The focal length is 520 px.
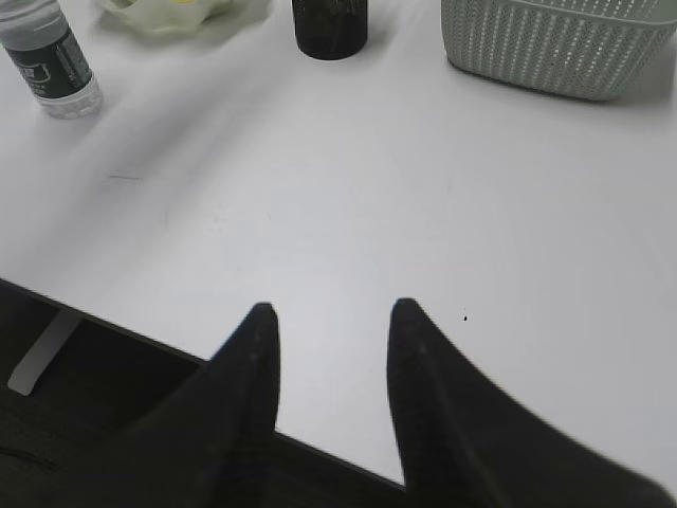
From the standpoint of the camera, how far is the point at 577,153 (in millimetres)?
429

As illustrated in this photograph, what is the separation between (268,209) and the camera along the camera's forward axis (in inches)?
16.07

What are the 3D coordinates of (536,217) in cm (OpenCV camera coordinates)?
(14.8, -1.3, 39.3)

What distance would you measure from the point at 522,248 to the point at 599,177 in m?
0.099

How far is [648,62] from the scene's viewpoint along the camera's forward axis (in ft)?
1.378

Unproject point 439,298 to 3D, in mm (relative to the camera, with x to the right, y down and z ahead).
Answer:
(68, 44, 356)

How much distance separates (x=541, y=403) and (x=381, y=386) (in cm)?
9.6

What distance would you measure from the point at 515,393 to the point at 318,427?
121mm

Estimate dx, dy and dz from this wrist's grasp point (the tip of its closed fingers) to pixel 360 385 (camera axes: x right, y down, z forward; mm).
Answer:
(13, 69, 203)

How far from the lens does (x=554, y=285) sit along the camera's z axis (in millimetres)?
359

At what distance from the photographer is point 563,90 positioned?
462 mm

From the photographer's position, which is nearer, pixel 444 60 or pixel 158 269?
pixel 158 269

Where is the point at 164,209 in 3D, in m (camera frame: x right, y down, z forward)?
(-0.140, -0.020, 0.412)

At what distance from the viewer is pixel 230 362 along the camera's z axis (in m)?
0.090

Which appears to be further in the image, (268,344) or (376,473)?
(376,473)

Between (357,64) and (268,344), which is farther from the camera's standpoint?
(357,64)

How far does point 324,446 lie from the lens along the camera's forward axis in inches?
12.04

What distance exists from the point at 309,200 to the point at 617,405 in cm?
25.0

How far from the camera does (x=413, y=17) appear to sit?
552mm

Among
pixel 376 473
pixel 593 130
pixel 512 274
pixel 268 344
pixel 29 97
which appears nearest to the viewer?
pixel 268 344

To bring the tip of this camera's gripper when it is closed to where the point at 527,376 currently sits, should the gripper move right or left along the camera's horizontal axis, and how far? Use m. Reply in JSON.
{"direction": "right", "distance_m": 0.117}

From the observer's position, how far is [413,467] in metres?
0.097

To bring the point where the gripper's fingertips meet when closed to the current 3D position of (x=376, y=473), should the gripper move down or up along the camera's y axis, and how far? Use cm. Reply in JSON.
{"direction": "down", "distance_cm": 11.0}

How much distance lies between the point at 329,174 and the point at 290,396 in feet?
0.603

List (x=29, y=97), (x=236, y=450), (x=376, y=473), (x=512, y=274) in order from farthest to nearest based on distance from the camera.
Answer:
(x=29, y=97) → (x=512, y=274) → (x=376, y=473) → (x=236, y=450)

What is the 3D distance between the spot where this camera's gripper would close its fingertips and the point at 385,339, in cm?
22.6

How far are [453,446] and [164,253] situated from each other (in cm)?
35.2
